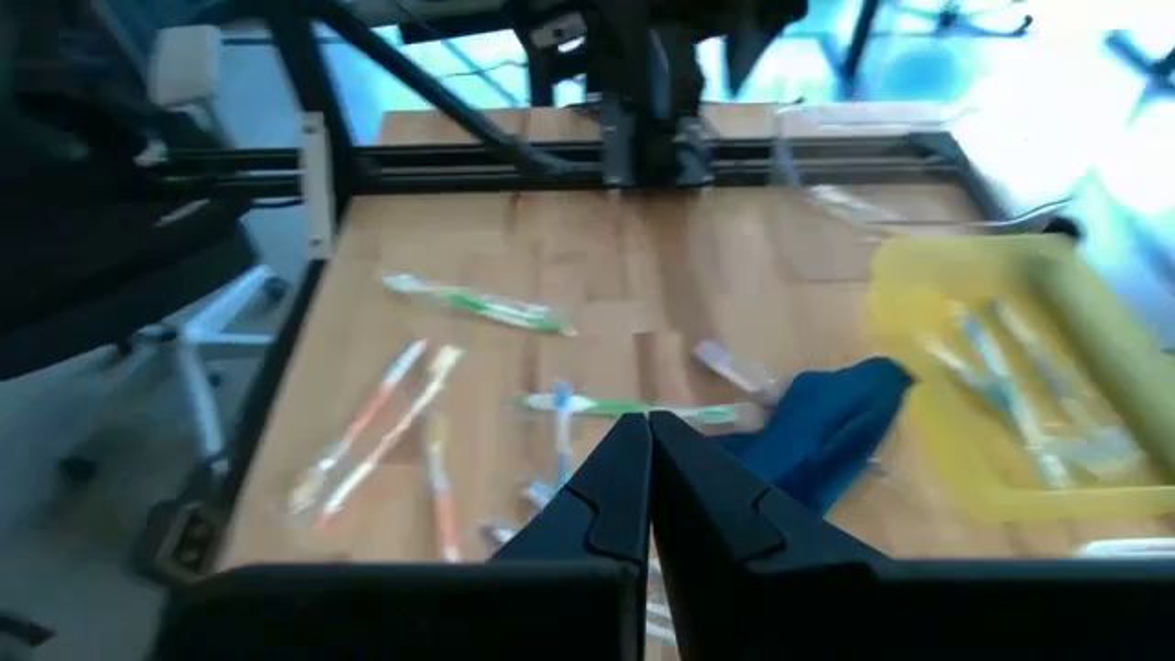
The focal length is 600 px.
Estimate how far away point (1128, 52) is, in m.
2.72
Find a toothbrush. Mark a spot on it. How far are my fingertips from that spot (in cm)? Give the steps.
Where the fingertips would meet: at (657, 431), depth ≈ 10.9 cm
Toothbrush: at (313, 483), depth ≈ 45.4 cm
Forward = object depth - fingertip depth = 45.4 - 10.9 = 34.5 cm
Right of the fingertips ≈ -23.1 cm
Down from the fingertips ≈ 9.9 cm
Straight-line distance = √(forward² + right² + down²) = √(34.5² + (-23.1)² + 9.9²) = 42.7 cm
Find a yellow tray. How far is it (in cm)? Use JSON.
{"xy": [1025, 272], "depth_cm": 58.3}
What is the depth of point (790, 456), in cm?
45.2
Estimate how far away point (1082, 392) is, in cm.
51.2
